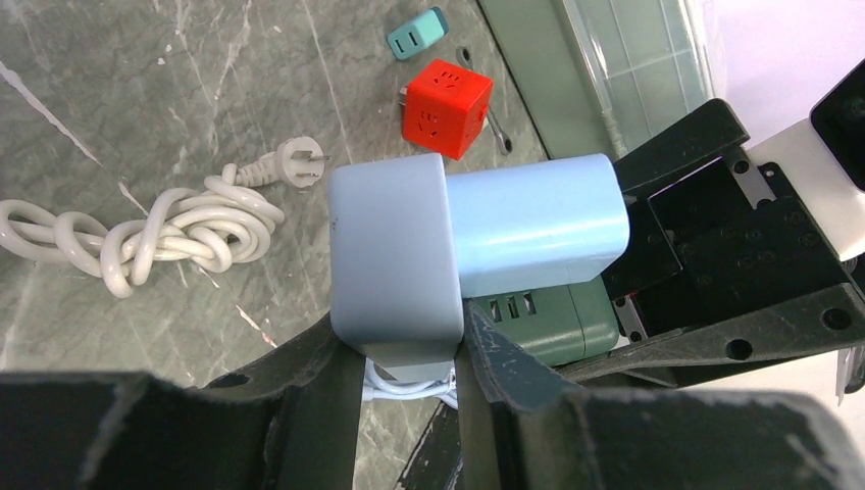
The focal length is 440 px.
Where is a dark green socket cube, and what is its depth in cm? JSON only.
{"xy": [541, 322], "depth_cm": 17.1}
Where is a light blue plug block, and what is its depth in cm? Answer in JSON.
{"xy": [393, 255], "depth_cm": 9.4}
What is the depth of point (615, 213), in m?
0.10
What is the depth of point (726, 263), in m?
0.20
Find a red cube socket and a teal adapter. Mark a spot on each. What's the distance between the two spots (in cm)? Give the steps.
Red cube socket: pixel (441, 107), depth ≈ 37.9 cm
Teal adapter: pixel (416, 33), depth ≈ 39.6 cm
Difference in the image plane ≈ 7.6 cm
Depth difference = 39.6 − 37.9 = 1.7 cm
Straight-line distance = √(difference in the image plane² + depth difference²) = √(7.6² + 1.7²) = 7.8 cm
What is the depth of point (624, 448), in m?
0.03
